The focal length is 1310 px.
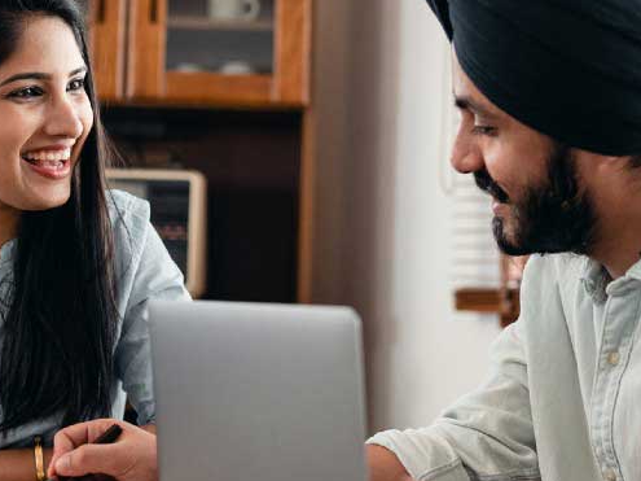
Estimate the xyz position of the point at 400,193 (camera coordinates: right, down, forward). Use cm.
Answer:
(20, -12, 331)

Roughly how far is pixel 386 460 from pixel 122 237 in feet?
1.94

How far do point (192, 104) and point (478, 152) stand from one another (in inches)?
79.3

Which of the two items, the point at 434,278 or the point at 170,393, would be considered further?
the point at 434,278

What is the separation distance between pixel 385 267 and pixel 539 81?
2.31 m

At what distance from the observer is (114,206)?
1.71 m

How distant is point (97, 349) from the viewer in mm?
1571

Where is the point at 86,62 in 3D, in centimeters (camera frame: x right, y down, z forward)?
(-29, -22, 165)

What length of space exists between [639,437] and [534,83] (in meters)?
0.33

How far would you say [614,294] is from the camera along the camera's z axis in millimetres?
1212

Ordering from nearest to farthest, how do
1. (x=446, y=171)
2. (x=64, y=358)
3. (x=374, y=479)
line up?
(x=374, y=479), (x=64, y=358), (x=446, y=171)

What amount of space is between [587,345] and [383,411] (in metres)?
2.14

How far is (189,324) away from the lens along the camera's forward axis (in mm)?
987

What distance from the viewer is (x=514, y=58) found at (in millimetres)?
1107

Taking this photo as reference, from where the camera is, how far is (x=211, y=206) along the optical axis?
3.50 m

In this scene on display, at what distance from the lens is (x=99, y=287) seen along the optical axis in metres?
1.60

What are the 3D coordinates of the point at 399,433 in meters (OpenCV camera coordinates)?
(0.08, 0.19, 1.31)

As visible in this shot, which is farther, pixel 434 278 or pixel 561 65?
pixel 434 278

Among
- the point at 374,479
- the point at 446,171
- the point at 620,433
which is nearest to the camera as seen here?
the point at 374,479

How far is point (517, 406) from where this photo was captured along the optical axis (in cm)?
136

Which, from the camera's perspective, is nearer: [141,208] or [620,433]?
[620,433]

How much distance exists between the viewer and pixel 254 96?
10.5 feet

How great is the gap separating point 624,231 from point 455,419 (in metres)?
0.27
